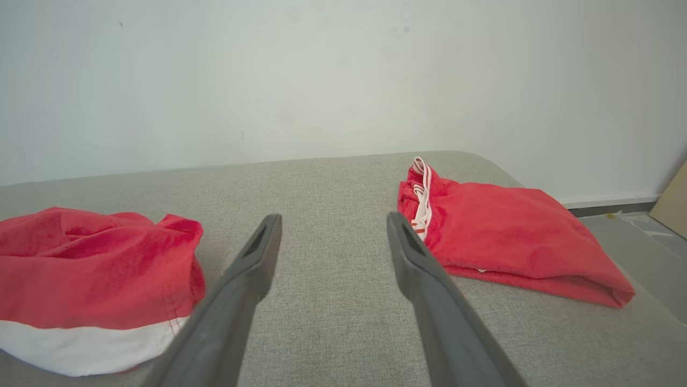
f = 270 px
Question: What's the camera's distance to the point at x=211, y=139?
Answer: I'd estimate 625 millimetres.

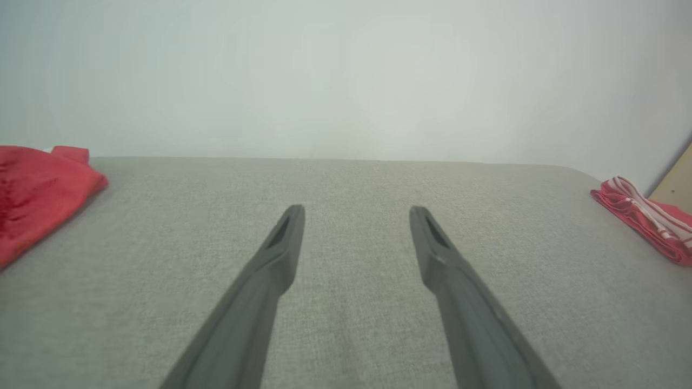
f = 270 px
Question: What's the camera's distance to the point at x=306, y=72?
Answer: I'd estimate 497 millimetres.

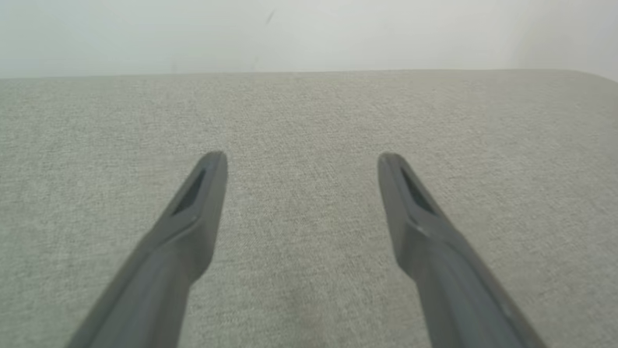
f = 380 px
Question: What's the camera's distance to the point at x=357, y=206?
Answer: I'd estimate 198 millimetres.

